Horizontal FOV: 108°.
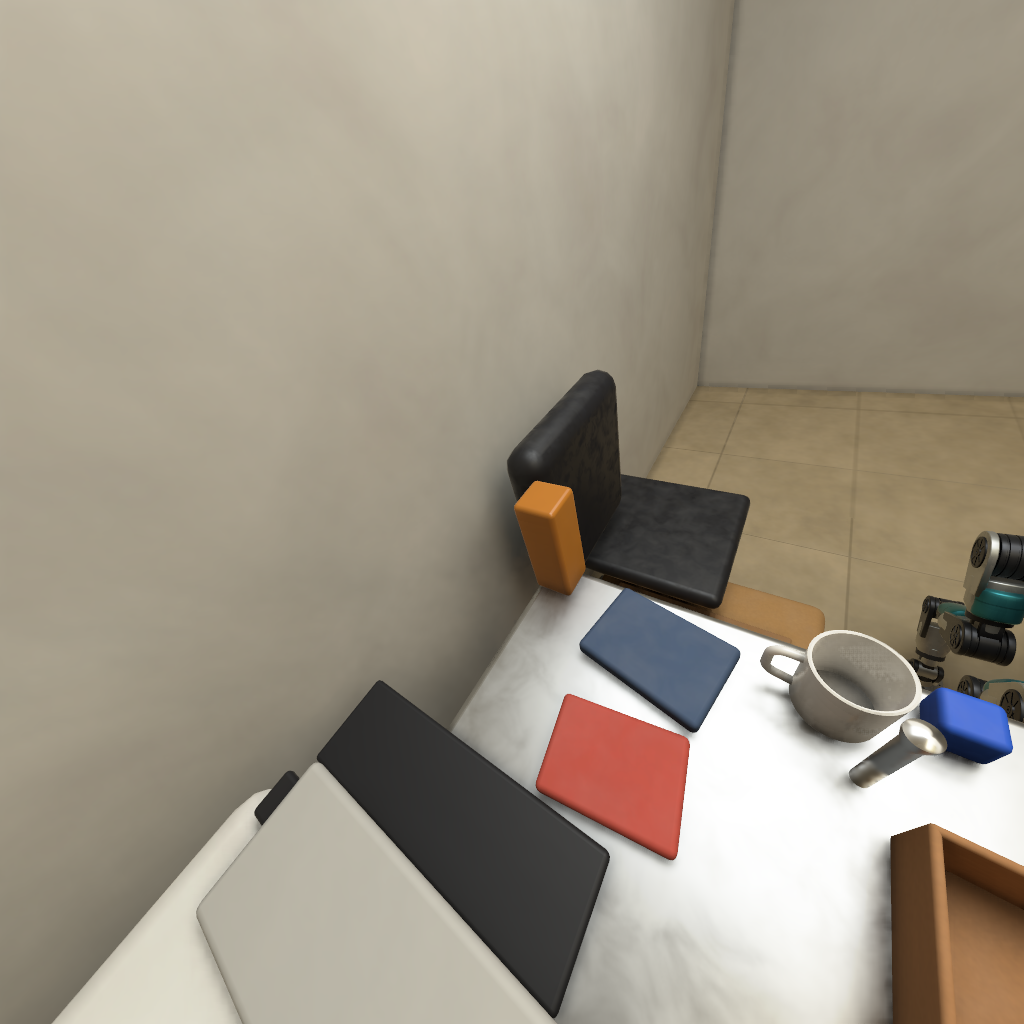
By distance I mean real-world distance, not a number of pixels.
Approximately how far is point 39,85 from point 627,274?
4.237ft

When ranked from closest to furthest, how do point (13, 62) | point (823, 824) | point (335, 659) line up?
point (13, 62) → point (823, 824) → point (335, 659)

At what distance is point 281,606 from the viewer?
1.735 ft

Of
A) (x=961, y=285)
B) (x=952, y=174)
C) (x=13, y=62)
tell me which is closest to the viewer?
(x=13, y=62)

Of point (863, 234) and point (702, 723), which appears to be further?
point (863, 234)

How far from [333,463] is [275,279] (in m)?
0.232

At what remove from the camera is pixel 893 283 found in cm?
174.9

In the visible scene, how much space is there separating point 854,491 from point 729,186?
1.597 m

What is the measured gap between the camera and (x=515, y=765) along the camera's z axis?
1.571 ft

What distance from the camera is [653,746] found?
44.2 cm

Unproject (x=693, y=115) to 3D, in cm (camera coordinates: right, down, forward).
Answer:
(68.6, -150.0, 139.2)

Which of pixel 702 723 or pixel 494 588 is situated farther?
pixel 494 588

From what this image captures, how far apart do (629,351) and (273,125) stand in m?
1.230

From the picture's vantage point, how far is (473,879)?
39.9 centimetres

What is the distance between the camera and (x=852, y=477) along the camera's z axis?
1660 millimetres

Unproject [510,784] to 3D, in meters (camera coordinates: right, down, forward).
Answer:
(-0.002, 0.336, 0.453)

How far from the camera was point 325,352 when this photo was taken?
0.501m

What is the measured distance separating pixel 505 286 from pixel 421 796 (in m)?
0.884

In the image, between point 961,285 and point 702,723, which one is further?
point 961,285

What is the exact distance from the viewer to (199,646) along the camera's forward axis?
45.7 cm

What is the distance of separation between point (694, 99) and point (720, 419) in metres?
1.409

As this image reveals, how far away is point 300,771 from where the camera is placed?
0.617 meters

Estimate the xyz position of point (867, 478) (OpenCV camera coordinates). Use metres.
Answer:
(1.581, -0.149, 1.636)
